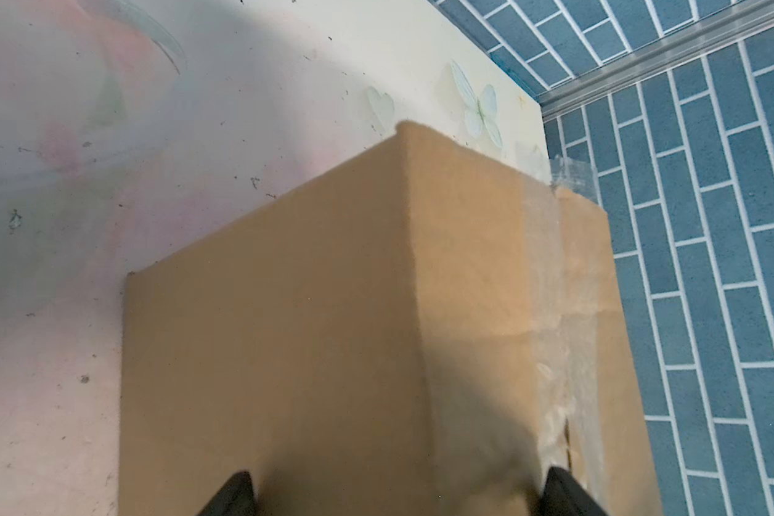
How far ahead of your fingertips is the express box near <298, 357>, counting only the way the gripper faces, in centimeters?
1.0 cm
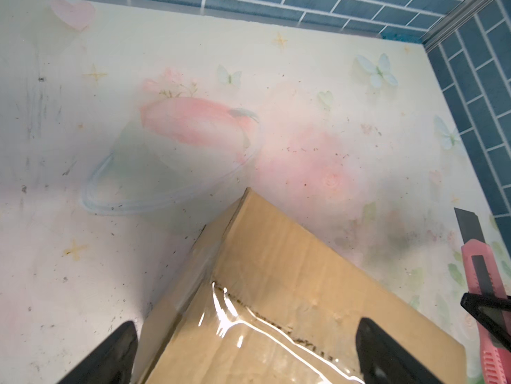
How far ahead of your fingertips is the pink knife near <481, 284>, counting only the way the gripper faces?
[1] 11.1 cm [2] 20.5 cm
[1] 11.1 cm
